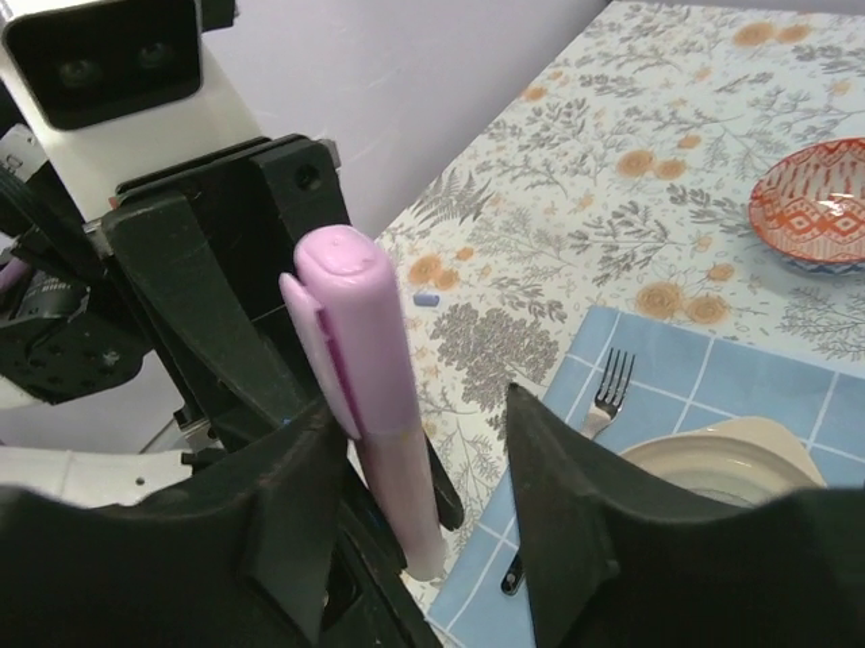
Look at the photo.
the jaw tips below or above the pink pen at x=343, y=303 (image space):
below
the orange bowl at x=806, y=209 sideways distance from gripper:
right: 12 inches
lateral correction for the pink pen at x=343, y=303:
left
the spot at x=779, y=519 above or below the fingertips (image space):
below
